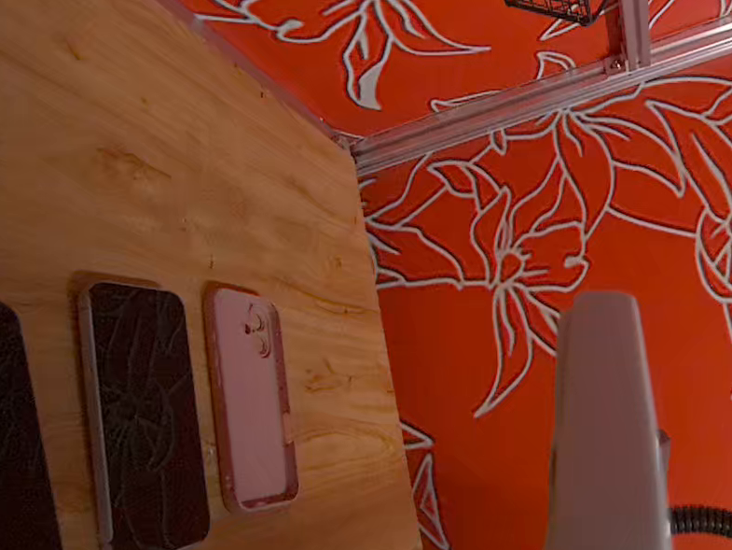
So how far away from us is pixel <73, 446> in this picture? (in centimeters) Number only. 39.7
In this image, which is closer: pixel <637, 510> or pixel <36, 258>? pixel <637, 510>
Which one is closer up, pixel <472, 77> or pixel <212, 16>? pixel <212, 16>
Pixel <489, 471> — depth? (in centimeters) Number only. 78.3
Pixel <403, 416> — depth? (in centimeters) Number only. 84.6
